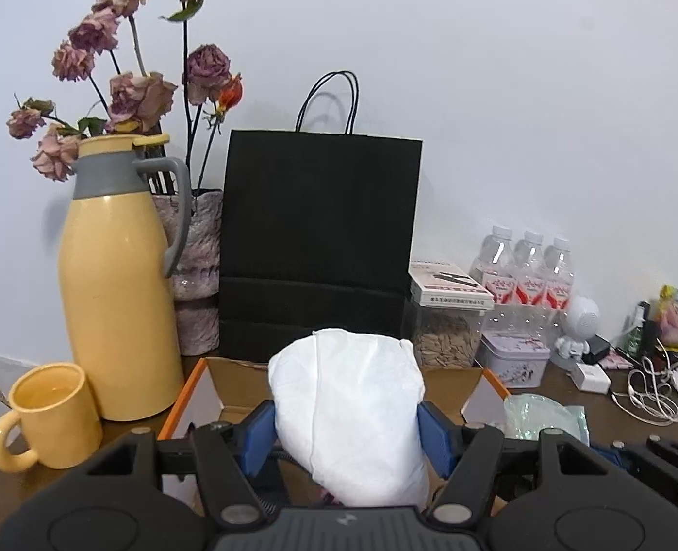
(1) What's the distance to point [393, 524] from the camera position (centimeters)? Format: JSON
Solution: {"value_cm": 5.1}
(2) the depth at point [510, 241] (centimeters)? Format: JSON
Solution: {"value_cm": 56.5}
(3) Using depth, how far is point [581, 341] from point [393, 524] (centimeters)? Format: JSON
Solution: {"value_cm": 66.9}
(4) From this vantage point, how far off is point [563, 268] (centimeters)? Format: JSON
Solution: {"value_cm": 53.9}
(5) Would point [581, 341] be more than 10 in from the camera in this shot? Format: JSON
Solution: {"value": true}
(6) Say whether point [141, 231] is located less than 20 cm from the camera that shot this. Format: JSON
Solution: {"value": false}
